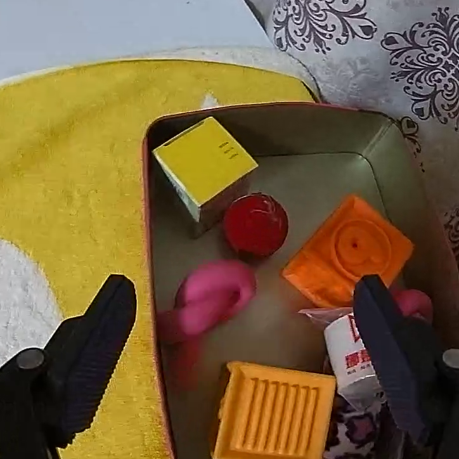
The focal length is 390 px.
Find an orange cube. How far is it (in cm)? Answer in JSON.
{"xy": [356, 242], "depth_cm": 21.6}
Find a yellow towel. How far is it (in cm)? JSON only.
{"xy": [18, 185], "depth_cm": 24.9}
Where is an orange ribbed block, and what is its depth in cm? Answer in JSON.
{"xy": [275, 414], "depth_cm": 16.4}
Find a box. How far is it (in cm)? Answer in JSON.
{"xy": [317, 153], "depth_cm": 30.0}
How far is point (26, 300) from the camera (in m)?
0.216
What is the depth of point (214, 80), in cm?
32.0
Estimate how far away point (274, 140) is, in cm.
27.7
